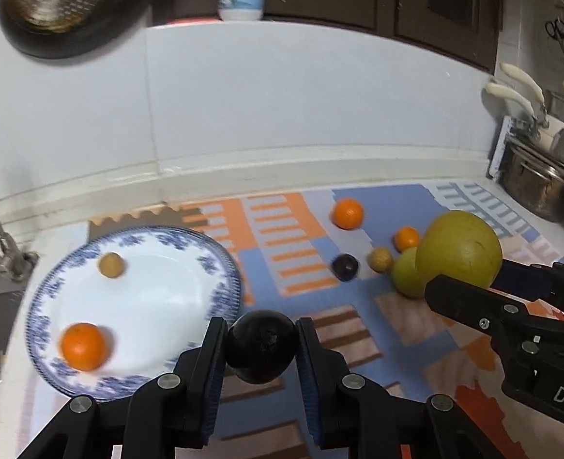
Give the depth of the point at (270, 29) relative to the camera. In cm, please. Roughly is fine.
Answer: 32 cm
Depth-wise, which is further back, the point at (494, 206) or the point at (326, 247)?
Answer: The point at (494, 206)
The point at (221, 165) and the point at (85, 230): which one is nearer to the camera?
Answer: The point at (85, 230)
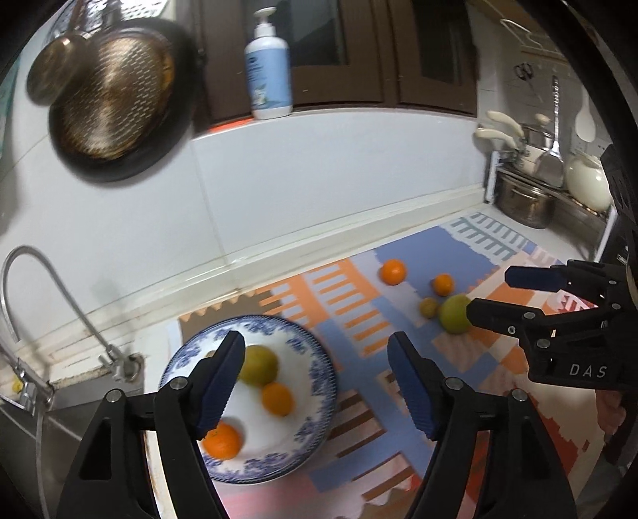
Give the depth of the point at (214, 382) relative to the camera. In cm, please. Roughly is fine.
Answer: 8 cm
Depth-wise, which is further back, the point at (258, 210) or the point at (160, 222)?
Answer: The point at (258, 210)
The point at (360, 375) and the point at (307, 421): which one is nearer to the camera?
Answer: The point at (307, 421)
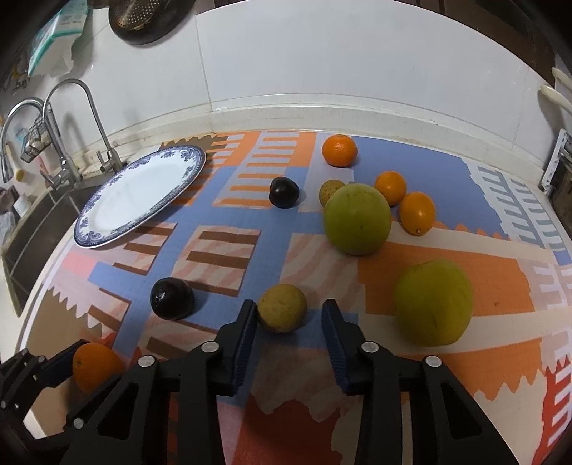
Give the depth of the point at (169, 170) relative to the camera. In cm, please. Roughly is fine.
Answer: 26 cm
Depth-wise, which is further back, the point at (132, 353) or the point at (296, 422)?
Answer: The point at (132, 353)
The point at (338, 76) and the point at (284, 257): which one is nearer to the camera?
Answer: The point at (284, 257)
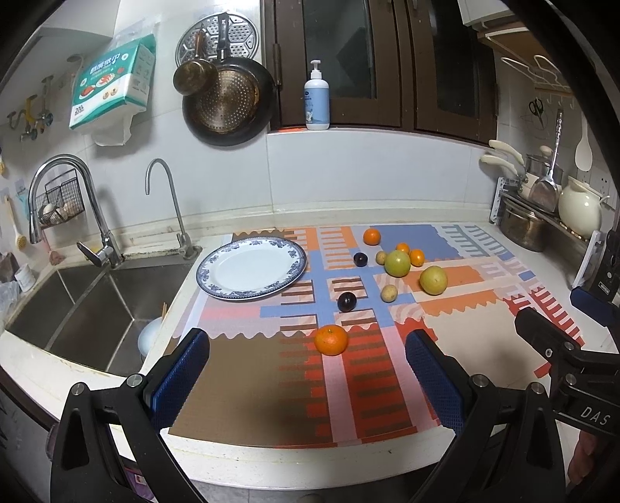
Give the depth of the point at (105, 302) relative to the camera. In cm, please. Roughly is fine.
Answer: 50 cm
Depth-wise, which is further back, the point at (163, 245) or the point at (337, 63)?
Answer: The point at (163, 245)
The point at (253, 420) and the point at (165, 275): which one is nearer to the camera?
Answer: The point at (253, 420)
